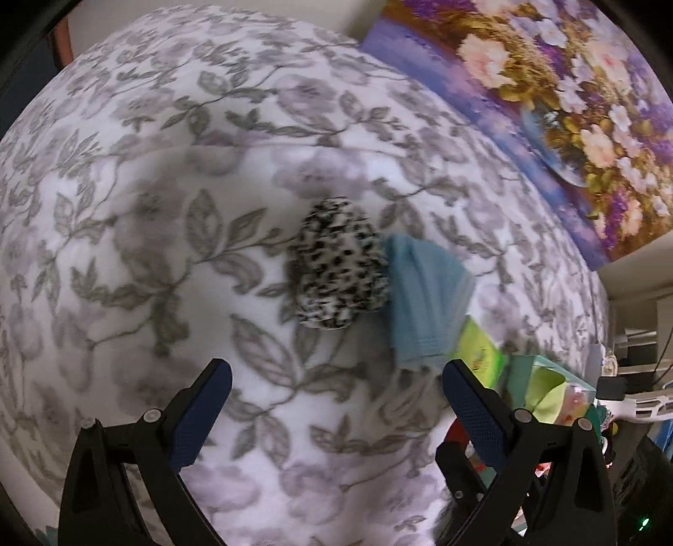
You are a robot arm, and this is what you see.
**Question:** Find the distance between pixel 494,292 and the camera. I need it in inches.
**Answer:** I'd say 8.7 inches.

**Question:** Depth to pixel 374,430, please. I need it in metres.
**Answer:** The camera is 0.163 metres from pixel 374,430.

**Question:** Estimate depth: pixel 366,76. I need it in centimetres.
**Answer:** Approximately 23.3 centimetres.

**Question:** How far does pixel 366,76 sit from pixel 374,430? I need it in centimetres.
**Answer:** Just about 36.7 centimetres.

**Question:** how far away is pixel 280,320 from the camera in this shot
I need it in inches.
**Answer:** Approximately 6.3 inches.

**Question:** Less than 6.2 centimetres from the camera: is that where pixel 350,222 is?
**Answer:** no

